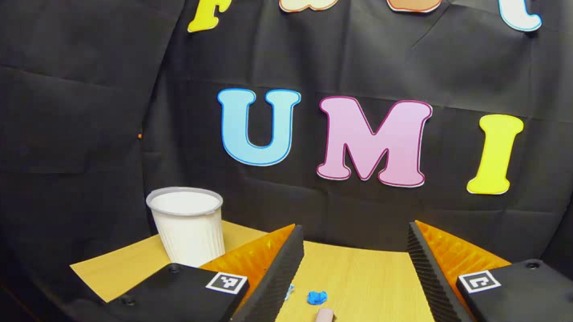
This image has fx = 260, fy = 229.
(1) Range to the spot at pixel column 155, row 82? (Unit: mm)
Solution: approx. 1100mm
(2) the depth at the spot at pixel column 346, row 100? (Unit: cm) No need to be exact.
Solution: approx. 80cm
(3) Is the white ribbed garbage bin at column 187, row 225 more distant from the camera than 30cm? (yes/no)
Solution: yes
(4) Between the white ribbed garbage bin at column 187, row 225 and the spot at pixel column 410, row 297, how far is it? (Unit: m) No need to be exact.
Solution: approx. 0.63m
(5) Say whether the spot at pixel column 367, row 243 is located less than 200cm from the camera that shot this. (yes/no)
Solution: yes
